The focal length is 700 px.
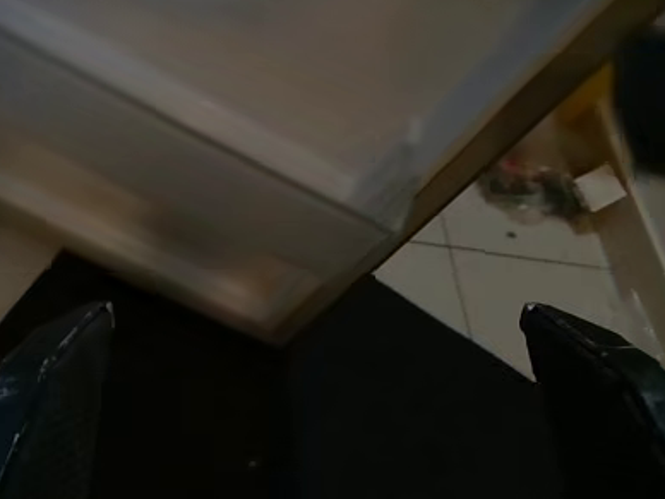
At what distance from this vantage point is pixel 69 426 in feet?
0.283

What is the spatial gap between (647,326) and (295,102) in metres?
0.849

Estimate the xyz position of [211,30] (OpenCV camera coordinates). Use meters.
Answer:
(-0.094, -0.172, 0.535)

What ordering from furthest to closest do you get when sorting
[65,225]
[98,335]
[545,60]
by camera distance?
[65,225]
[545,60]
[98,335]

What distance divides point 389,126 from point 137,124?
204mm

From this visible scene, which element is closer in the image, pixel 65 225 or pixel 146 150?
pixel 146 150

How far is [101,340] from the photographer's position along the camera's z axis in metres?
0.103

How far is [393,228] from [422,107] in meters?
0.099

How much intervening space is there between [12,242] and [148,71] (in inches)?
13.83

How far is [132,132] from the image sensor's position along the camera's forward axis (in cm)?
52.7

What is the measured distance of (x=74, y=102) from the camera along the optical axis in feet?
1.681

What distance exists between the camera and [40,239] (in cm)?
80.9

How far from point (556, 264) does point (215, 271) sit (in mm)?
640

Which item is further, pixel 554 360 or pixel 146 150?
pixel 146 150

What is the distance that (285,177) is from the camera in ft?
1.802

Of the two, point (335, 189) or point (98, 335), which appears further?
point (335, 189)

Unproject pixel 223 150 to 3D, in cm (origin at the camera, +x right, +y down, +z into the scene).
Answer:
(-8.4, -7.7, 53.4)

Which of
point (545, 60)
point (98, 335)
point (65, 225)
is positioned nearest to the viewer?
point (98, 335)

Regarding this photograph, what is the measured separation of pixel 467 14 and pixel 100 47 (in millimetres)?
294

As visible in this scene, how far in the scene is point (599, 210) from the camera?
4.158 ft

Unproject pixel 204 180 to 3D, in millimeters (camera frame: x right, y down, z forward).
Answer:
(-103, -55, 554)

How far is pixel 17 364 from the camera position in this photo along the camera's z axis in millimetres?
84

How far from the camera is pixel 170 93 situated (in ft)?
1.896
